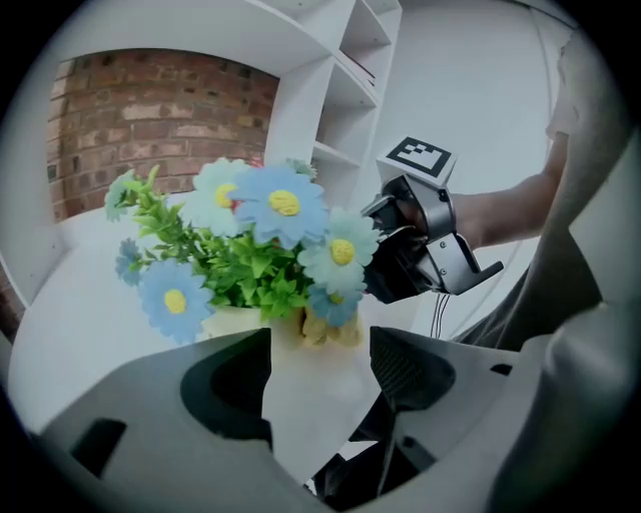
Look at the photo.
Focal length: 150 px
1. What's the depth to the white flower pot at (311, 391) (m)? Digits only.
0.119
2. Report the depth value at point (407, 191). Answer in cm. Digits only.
11.5
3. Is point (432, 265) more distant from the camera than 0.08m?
yep
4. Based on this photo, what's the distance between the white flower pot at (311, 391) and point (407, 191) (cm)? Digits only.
20.7
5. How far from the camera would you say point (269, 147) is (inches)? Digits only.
17.1
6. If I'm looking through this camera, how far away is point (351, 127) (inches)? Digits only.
19.4
